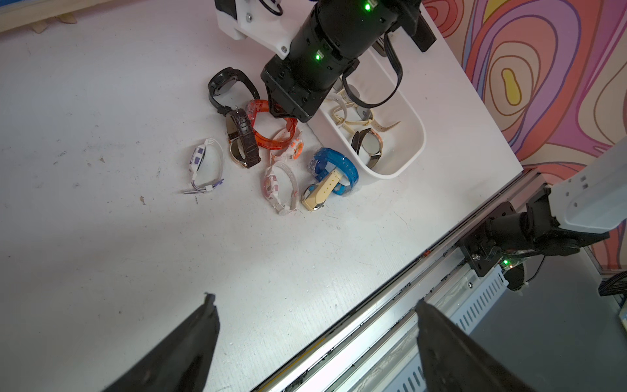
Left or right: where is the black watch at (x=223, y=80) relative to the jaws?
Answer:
My answer: left.
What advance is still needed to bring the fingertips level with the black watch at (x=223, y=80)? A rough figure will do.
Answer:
Approx. 26 cm.
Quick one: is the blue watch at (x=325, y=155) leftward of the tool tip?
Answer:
no
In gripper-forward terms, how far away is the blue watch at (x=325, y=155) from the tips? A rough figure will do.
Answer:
Roughly 24 cm ahead of the tips.
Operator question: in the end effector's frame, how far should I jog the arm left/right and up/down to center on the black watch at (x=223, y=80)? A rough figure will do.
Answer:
Move the gripper 12 cm left and 8 cm up.
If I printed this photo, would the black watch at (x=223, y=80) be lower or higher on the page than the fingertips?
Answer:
In the photo, the black watch at (x=223, y=80) appears higher than the fingertips.
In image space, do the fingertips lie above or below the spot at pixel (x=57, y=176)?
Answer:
The fingertips appear below the spot at pixel (x=57, y=176) in the picture.
